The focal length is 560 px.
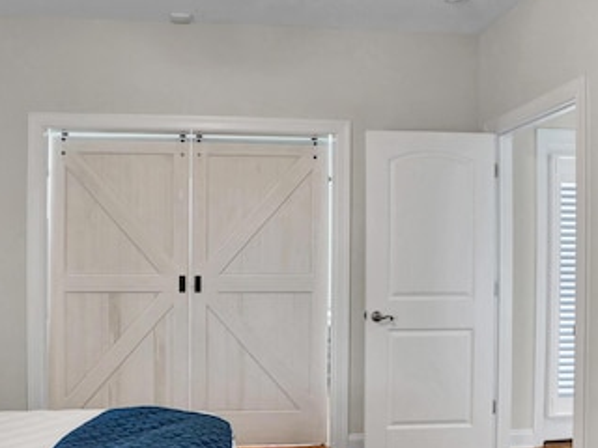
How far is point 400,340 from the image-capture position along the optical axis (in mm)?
3508

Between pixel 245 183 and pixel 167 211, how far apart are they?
1.76 feet

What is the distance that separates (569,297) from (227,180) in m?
2.47

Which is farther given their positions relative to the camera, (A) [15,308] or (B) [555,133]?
(B) [555,133]

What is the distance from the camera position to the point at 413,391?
137 inches

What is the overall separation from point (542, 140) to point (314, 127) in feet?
5.14

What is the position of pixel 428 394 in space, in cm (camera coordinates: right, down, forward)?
(79, 106, 351)

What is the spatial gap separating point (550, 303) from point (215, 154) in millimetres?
2467

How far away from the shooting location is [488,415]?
3571 mm

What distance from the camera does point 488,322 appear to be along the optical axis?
11.8ft

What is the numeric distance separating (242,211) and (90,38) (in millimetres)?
1414

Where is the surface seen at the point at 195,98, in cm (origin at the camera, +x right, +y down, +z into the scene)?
(-66, -78, 353)

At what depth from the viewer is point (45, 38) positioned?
339 cm

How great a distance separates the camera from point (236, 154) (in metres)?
3.66

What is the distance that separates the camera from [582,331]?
2.74 m

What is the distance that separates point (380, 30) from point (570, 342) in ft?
8.07

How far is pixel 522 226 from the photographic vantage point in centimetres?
396

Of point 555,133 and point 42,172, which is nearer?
point 42,172

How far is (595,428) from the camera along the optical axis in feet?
8.72

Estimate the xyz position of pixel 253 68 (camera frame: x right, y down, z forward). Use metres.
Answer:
(-0.30, -0.97, 3.59)
